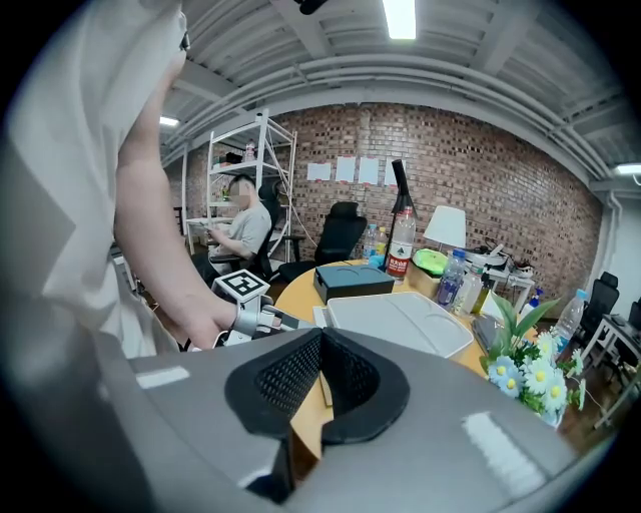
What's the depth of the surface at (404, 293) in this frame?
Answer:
1.2 ft
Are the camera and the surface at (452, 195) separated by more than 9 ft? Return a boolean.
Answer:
false
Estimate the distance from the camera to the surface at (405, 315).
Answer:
0.9 ft
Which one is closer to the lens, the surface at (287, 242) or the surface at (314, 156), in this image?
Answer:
the surface at (314, 156)
